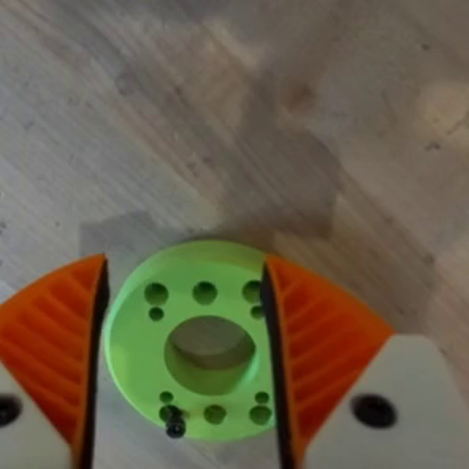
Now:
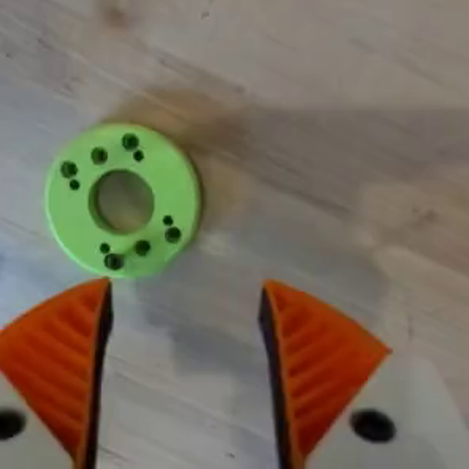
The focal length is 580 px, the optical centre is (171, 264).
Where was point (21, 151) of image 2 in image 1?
[95, 224]
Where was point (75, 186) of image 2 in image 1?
[156, 316]
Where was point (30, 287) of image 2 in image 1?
hidden
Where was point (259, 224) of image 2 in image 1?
hidden
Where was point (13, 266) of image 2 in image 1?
hidden
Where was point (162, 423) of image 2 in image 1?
out of view
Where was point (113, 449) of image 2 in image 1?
out of view
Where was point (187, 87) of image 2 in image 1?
[360, 231]
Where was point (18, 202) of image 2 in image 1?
hidden
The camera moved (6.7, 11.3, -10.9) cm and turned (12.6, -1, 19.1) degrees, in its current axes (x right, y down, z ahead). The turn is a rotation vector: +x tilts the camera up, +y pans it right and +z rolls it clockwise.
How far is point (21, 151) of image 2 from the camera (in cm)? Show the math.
Same point in image 1: (95, 224)
Lens distortion: small
Corrected for the turn = (95, 224) rotated by (-12.6, 1, -19.1) degrees = (116, 376)
Parallax in y = 376 - 151 = 225 px
Pixels from centre = 376 - 264 = 112 px
Depth = (focal length * move down - pixels from centre * move ahead) / parallax = (580 * 11.3 - 112 * (-10.9)) / 225 = (6554 - (-1220.8)) / 225 = 7774.8 / 225 = 34.6 cm
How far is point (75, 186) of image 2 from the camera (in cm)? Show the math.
Same point in image 1: (156, 316)
Lens distortion: small
Corrected for the turn = (156, 316) rotated by (-12.6, 1, -19.1) degrees = (206, 447)
Parallax in y = 447 - 186 = 261 px
Pixels from centre = 447 - 264 = 183 px
Depth = (focal length * move down - pixels from centre * move ahead) / parallax = (580 * 11.3 - 183 * (-10.9)) / 261 = (6554 - (-1994.7)) / 261 = 8548.7 / 261 = 32.8 cm
